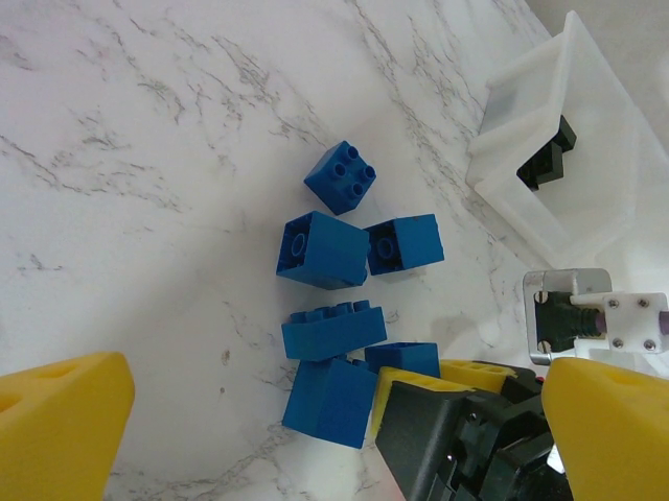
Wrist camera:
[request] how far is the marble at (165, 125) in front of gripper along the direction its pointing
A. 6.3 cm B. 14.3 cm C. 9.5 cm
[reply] B.
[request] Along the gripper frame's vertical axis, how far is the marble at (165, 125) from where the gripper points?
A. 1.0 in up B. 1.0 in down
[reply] A.
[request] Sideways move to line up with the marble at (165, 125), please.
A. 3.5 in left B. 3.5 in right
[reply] A.
